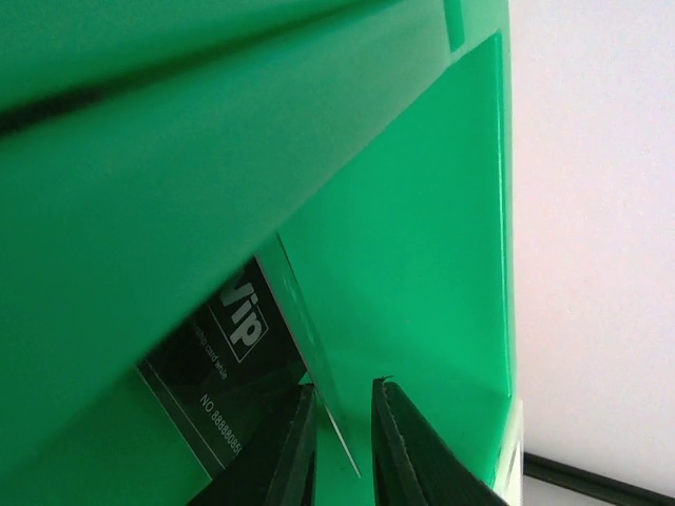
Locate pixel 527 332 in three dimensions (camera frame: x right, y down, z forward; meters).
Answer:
(0.203, 0.083, 0.448)

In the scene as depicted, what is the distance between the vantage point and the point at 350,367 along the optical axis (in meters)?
0.14

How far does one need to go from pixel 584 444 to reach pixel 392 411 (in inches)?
25.83

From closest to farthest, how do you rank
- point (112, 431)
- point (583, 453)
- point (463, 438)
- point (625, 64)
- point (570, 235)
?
point (112, 431) → point (463, 438) → point (625, 64) → point (570, 235) → point (583, 453)

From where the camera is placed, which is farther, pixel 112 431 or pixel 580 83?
pixel 580 83

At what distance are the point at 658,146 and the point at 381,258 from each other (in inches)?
9.50

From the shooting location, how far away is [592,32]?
22.2cm

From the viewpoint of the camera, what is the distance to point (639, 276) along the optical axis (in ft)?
1.08

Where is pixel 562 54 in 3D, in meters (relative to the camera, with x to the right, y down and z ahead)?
(0.128, -0.117, 0.237)

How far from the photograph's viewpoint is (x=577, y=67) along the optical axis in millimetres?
238

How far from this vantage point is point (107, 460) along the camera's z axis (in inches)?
3.67

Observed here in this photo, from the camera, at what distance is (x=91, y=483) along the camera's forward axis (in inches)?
3.58

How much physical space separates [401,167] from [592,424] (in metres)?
0.59

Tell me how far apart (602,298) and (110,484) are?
1.288 ft

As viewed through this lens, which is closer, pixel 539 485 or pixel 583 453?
pixel 583 453

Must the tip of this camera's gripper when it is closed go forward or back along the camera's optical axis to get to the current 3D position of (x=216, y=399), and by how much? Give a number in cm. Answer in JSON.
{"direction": "forward", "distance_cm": 1.7}

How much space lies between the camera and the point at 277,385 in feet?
0.43

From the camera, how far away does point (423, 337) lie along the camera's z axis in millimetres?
120

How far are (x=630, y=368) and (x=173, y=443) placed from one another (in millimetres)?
464

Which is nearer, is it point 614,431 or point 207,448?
point 207,448

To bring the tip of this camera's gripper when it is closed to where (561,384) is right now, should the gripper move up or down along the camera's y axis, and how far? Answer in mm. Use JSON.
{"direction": "down", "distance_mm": 120}

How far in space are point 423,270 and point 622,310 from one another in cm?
34.8

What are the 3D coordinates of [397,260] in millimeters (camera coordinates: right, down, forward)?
(14, 1, 107)

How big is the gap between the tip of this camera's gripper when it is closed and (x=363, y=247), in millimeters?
41

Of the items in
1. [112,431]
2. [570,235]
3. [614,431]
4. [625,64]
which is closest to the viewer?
[112,431]

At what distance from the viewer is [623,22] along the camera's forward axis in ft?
0.70

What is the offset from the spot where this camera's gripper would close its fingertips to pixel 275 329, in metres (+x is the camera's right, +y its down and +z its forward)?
(-0.021, -0.012, 0.033)
